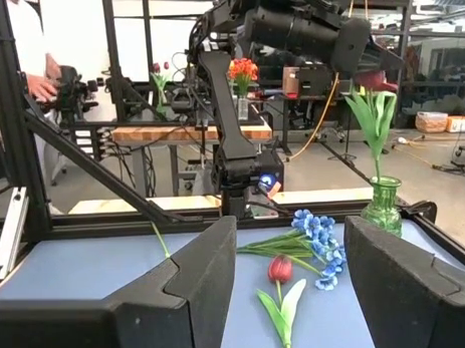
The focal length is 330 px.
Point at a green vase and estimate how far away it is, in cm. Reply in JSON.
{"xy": [382, 214], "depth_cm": 52.8}
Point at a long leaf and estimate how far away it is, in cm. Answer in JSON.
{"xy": [283, 330], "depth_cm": 38.5}
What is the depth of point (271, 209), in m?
0.676
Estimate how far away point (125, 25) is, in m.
3.982
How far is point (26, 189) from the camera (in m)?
0.555
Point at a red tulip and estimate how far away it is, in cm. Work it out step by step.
Location: (281, 270)
Opposite edges: (279, 256), (279, 281)
Size in the image = 281 - 256 = 25 px
Real size: about 3.8 cm
Distance = focal length * real size / size in the image = 330 * 3.8 / 25 = 50.2 cm
